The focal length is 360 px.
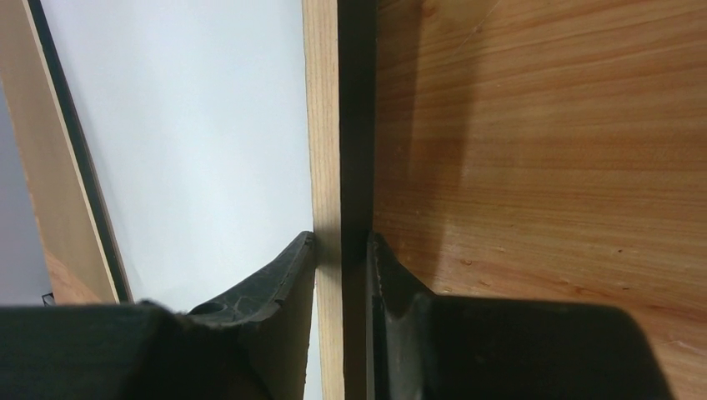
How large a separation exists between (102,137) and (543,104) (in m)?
0.323

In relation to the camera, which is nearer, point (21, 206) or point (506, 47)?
point (506, 47)

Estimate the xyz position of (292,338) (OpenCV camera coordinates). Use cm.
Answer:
(-1.6, 4.0, 10.1)

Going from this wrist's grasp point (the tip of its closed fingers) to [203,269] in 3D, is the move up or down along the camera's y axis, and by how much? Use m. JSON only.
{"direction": "down", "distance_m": 0.035}

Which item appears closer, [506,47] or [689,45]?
[689,45]

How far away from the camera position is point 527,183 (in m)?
0.138

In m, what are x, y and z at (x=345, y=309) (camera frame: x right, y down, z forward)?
(-0.002, 0.045, 0.145)

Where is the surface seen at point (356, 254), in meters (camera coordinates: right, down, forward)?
(0.003, 0.022, 0.141)

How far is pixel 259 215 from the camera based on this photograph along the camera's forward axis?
212mm

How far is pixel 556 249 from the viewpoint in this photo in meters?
0.137

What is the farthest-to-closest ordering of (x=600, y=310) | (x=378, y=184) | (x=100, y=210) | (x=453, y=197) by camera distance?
(x=100, y=210) → (x=378, y=184) → (x=453, y=197) → (x=600, y=310)

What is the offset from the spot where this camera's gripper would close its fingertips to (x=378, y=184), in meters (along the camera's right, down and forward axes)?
(0.021, -0.025, 0.032)

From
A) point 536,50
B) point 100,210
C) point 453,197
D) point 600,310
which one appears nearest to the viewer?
point 600,310

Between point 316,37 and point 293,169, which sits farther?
point 293,169

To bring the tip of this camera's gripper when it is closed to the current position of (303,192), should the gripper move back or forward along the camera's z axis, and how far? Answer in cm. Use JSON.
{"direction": "forward", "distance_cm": 3.8}

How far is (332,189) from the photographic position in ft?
0.425

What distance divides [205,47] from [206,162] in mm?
69

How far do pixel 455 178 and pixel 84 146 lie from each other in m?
0.320

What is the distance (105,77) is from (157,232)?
0.407 feet

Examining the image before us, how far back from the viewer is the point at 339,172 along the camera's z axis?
12.6 centimetres

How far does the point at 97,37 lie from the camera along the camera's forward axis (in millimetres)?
254

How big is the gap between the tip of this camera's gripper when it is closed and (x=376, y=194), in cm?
4.4

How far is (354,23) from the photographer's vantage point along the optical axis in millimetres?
117

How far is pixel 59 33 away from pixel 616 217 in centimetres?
38.5

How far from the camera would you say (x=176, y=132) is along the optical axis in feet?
0.777

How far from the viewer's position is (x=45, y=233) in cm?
65.8

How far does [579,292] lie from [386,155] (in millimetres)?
98
